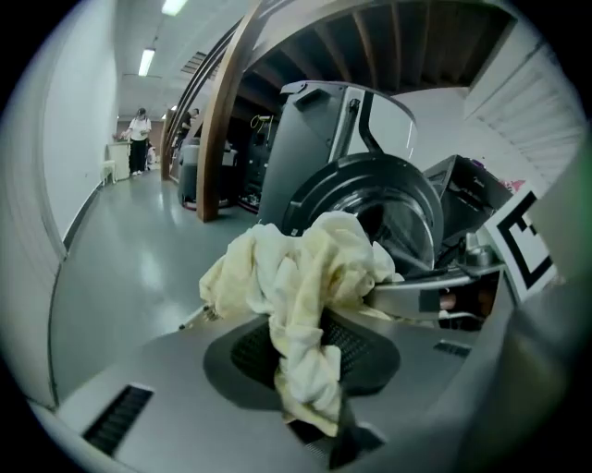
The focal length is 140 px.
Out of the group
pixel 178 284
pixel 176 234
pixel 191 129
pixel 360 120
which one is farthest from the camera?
pixel 191 129

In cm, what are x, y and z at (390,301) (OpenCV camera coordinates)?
(8.0, 5.4, 9.9)

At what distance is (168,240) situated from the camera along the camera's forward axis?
0.777 m

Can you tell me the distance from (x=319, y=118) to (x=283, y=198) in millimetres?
388

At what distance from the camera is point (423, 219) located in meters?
0.248

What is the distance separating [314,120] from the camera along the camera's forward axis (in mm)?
480

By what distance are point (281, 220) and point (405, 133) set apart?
688 mm

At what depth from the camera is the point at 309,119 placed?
1.593ft

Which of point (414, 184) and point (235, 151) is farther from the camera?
point (235, 151)

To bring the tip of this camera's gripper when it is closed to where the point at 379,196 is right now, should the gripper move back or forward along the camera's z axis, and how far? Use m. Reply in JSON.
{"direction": "forward", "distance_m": 0.158}

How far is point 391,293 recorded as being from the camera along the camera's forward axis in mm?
100

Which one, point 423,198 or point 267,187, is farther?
point 267,187

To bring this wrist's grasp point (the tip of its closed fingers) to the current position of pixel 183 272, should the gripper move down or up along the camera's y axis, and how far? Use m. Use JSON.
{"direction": "down", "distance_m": 0.132}

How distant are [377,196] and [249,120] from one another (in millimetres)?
1654

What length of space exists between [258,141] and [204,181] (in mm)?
710

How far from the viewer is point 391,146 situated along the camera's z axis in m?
0.437

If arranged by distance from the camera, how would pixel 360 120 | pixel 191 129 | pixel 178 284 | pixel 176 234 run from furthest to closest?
pixel 191 129 → pixel 176 234 → pixel 178 284 → pixel 360 120

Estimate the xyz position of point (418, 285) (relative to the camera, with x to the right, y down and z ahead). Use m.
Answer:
(0.093, 0.036, 0.082)

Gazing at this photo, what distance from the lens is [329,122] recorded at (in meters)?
0.461

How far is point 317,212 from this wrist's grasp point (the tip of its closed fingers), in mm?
248

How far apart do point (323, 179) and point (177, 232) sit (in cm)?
112.8

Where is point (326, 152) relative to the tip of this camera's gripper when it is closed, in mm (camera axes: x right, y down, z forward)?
(119, -404, 400)

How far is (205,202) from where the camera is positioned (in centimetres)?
102.1

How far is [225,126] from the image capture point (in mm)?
807

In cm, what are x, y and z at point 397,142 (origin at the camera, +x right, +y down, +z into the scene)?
(41.3, -39.1, 42.6)

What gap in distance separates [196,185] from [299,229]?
1.153m

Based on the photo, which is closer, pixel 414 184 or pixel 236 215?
pixel 414 184
